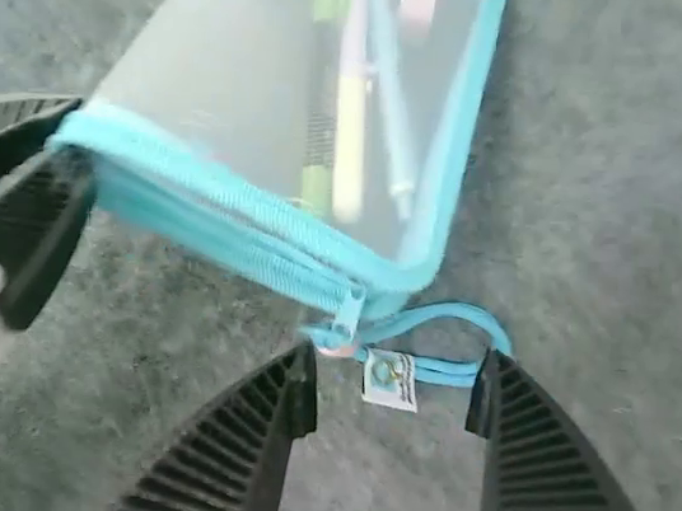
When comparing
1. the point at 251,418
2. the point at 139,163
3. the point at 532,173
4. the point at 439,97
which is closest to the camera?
the point at 251,418

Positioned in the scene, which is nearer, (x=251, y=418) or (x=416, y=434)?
(x=251, y=418)

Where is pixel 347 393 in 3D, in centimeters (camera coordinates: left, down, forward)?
(-0.4, 7.0, 28.8)

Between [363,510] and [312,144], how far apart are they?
177mm

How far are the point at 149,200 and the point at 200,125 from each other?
1.25 inches

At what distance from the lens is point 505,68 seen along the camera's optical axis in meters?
0.33

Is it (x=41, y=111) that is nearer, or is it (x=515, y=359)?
(x=41, y=111)

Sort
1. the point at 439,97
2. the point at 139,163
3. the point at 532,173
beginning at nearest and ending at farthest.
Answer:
the point at 139,163
the point at 439,97
the point at 532,173

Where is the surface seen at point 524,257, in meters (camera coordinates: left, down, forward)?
(-0.100, 0.001, 0.308)

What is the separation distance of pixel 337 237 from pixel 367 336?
106 millimetres

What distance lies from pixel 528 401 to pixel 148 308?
0.742 feet

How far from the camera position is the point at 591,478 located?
9.0 centimetres

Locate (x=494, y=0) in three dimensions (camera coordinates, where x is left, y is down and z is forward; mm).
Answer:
(-82, -137, 311)

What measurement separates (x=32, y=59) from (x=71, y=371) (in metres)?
0.17

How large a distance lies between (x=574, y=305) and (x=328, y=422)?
5.70 inches

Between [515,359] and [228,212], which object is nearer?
[228,212]

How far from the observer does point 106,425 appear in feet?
0.94

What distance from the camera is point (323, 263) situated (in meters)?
0.20

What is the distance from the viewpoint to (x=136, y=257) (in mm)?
299

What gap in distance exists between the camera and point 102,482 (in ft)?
0.93

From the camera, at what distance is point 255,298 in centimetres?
29.7

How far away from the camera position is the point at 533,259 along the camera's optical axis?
30.8 cm

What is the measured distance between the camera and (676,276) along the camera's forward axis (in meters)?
0.31
